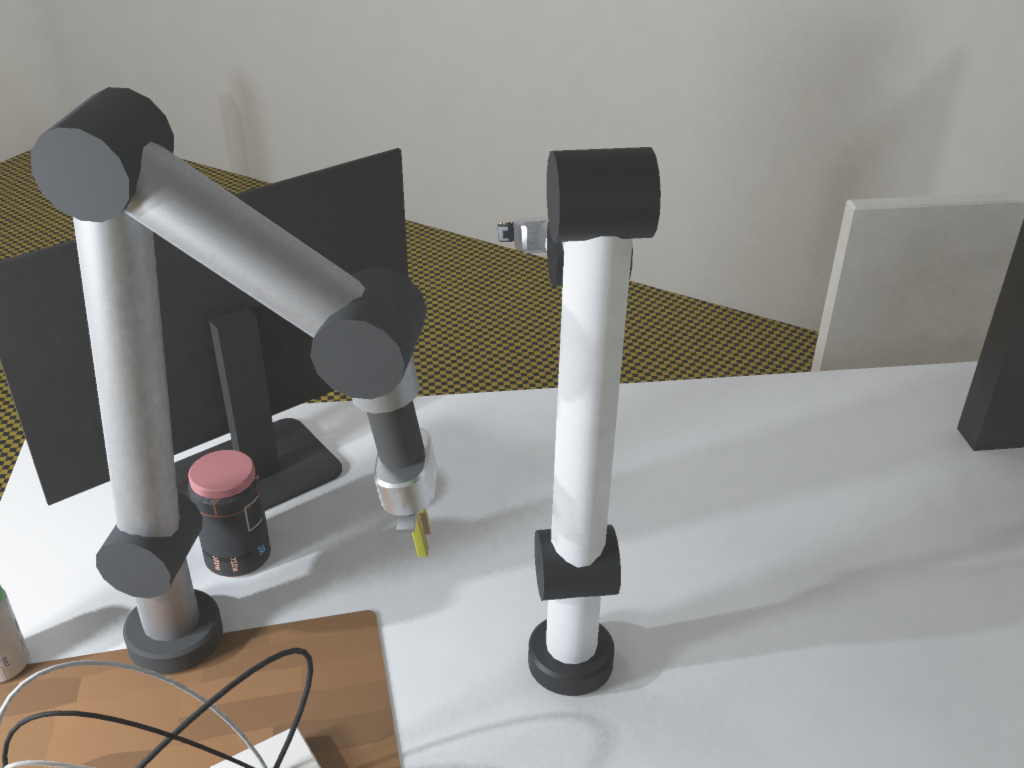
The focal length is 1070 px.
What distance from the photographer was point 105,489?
60.91 inches

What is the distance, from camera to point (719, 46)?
275.3 cm

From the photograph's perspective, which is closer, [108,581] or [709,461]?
[108,581]

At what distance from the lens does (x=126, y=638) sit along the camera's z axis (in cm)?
127.6

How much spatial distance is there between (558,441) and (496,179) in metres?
2.34

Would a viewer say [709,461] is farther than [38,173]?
Yes

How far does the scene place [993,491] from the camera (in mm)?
1560

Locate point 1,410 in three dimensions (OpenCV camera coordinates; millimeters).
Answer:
(-1293, 67, 2709)

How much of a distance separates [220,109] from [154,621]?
2.84 metres

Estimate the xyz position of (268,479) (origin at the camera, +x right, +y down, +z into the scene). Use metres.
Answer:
(-0.353, 0.139, 1.553)

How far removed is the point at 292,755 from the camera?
3.792ft

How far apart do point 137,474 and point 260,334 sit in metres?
0.38

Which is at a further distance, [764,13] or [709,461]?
[764,13]

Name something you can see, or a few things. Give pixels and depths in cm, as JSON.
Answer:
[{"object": "jar", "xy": [230, 513], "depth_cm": 133.9}]

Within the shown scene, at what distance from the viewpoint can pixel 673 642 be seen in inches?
52.17

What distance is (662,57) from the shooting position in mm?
2844

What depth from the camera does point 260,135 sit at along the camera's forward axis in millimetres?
3707

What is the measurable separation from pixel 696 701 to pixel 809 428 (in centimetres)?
57.8
